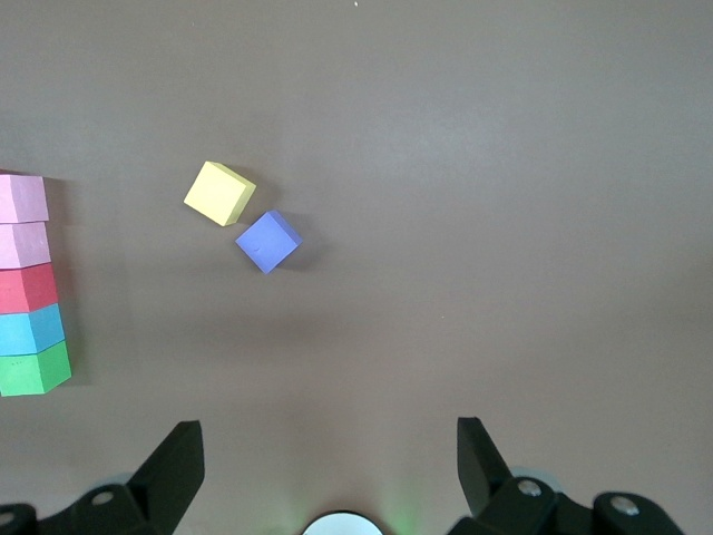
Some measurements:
**Which way and how far, on each of its three axes, should the hand travel to reach the purple block at pixel (271, 239)? Use millimetres. A rough figure will do.**
101 millimeters to the left, 52 millimeters up and 414 millimeters forward

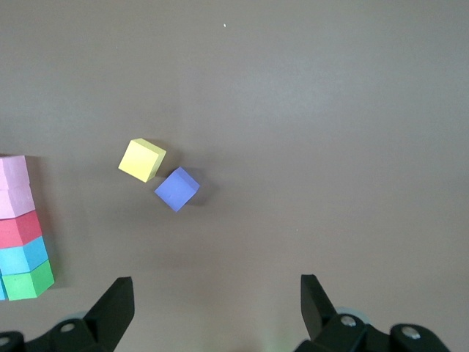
**Which way and how far, on each of its three axes, should the hand travel to reach the yellow cube? Use millimetres. A rough figure will do.**
166 millimeters to the left, 49 millimeters up and 391 millimeters forward

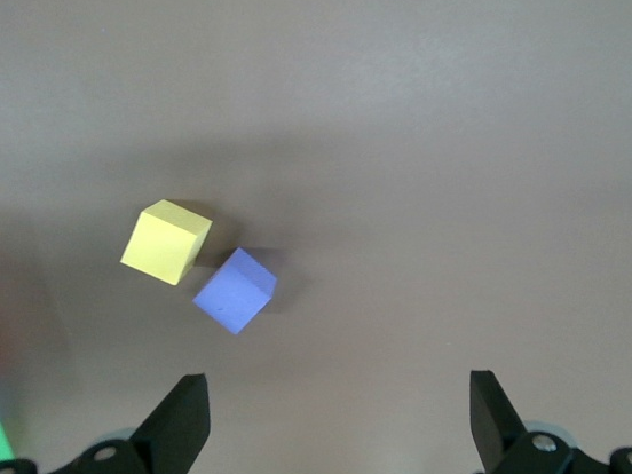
**Which way and how far, on each of its three axes, should the hand travel to reach the yellow block at pixel (168, 234)? Use millimetres. A rough figure will do.**
192 millimeters to the left, 10 millimeters up and 294 millimeters forward

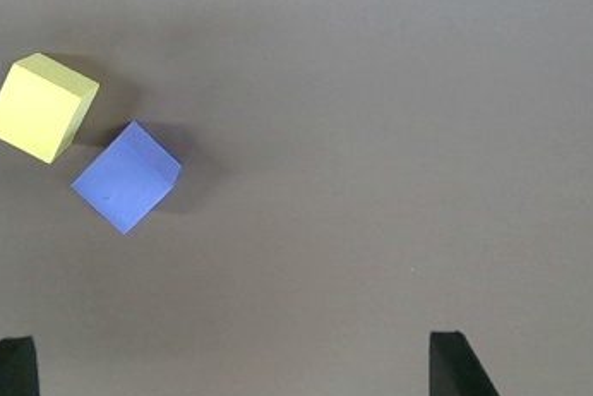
**Which way and how far, on each of its three axes, should the hand travel to reach the yellow cube? Use millimetres. A rough figure will do.**
171 millimeters to the left, 21 millimeters up and 365 millimeters forward

